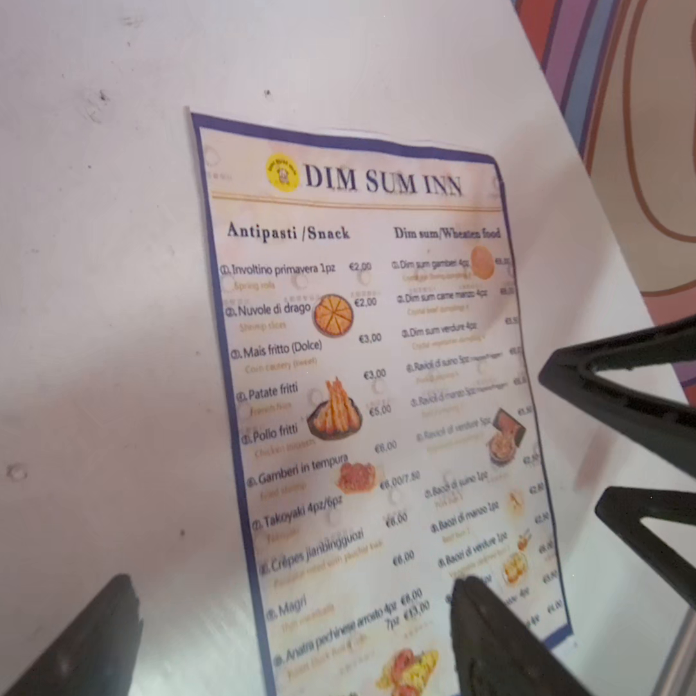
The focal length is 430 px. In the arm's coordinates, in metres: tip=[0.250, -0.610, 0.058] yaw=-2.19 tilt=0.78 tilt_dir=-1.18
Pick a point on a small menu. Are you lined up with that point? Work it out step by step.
Small menu: pixel (392, 486)
Where the gripper would land if it went straight down: (229, 555)
Error right in the picture ≈ 0.062 m
Error up in the picture ≈ 0.016 m
Picture right, in the arm's axes = (cos(yaw), sin(yaw)) = (cos(-2.19), sin(-2.19)) = (-0.580, -0.814)
Picture up, in the arm's axes = (-sin(yaw), cos(yaw)) = (0.814, -0.580)
Move = error right × picture right + error up × picture up = 0.062 × (-0.580, -0.814) + 0.016 × (0.814, -0.580) = (-0.023, -0.060) m
Target = tip + move = (0.250, -0.610) + (-0.023, -0.060) = (0.227, -0.670) m
Length of the move = √((-0.023)² + (-0.060)²) = 0.064 m
Lined up (within 0.02 m)? 0.064 ≥ 0.02, so no
